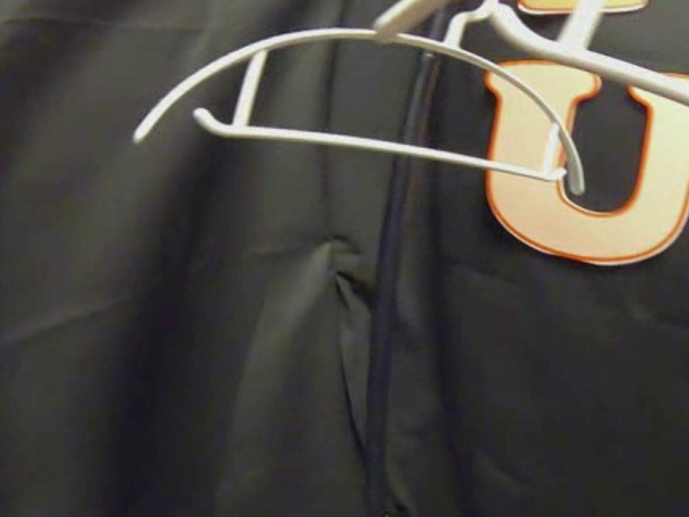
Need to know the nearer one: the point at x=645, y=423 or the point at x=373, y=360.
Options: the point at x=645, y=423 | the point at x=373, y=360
the point at x=373, y=360

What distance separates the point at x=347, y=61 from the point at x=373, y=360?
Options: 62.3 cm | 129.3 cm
62.3 cm

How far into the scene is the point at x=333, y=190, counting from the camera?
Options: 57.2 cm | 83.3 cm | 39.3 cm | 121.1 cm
83.3 cm

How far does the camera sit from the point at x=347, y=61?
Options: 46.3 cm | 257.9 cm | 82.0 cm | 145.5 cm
82.0 cm

